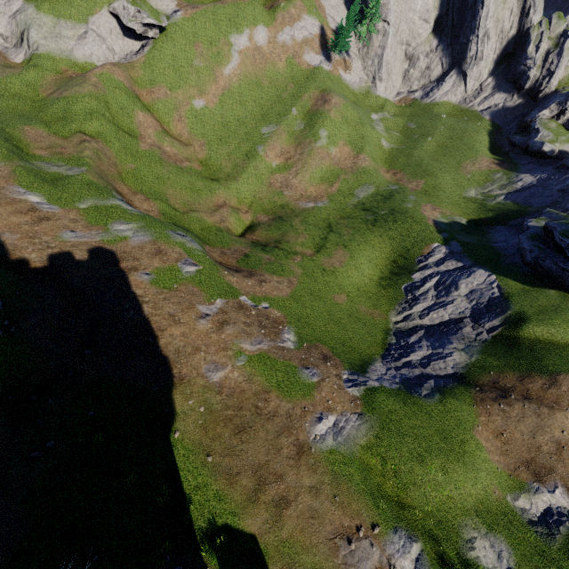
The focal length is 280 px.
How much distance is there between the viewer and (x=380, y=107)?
58.3 m

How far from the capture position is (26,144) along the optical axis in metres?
29.0

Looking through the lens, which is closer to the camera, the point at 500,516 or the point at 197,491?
the point at 197,491

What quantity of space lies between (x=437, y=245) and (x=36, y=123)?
1932 inches

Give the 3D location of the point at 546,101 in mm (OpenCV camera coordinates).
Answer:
(46390, -32370, 50406)

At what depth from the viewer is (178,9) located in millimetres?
45594

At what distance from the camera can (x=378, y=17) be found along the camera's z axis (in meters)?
50.9

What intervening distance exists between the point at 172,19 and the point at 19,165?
120ft

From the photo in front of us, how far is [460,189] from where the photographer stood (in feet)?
152

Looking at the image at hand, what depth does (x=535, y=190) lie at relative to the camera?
1689 inches

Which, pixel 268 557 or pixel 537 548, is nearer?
pixel 268 557

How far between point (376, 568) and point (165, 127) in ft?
170

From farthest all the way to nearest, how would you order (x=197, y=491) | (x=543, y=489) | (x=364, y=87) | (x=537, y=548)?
(x=364, y=87) > (x=543, y=489) > (x=537, y=548) > (x=197, y=491)

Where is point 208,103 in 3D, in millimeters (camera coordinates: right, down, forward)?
(-12157, -28935, 45500)

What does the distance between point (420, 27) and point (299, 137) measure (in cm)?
3909

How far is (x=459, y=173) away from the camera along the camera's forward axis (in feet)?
159

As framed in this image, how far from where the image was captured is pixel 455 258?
114 ft

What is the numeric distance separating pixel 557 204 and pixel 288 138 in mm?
39925

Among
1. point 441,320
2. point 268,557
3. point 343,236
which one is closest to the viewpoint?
point 268,557

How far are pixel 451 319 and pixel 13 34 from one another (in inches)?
2604

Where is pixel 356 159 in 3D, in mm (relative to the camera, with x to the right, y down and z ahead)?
(12225, -21075, 48000)

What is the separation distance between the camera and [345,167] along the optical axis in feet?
155

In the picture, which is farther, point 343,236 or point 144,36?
point 144,36
